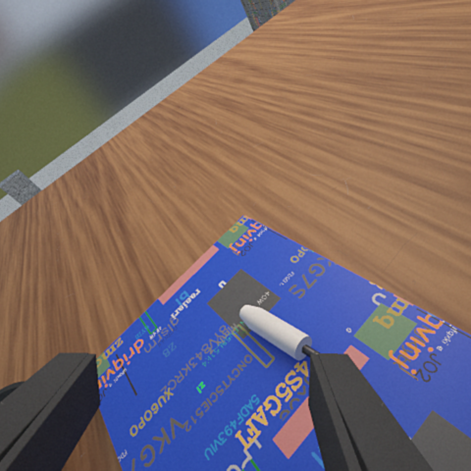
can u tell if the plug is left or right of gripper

Right.

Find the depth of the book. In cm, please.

13.4cm.

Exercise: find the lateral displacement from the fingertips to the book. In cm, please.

Right 1.4cm.

